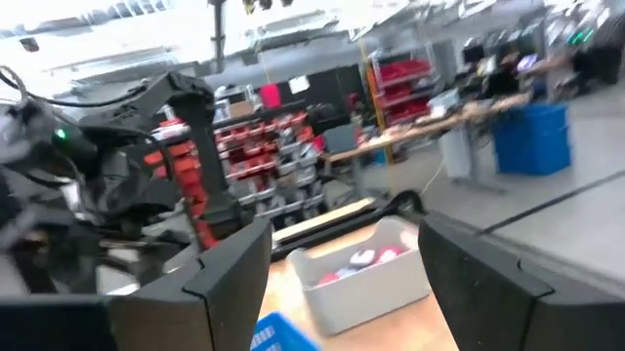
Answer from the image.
**Question:** lateral delta fingertips to the basket at column 278, row 335
A: 5.7 centimetres to the left
B: 5.7 centimetres to the right
**Answer:** A: 5.7 centimetres to the left

**Question:** By how much should the gripper move forward to bring its tips level with the basket at column 278, row 335?
A: 4.5 centimetres
B: 7.5 centimetres
C: 21.5 centimetres
D: 12.7 centimetres
**Answer:** C: 21.5 centimetres

**Question:** Which way in the onboard image, up or down, gets the tool pointing at the basket at column 278, row 335?
A: up
B: down
**Answer:** B: down

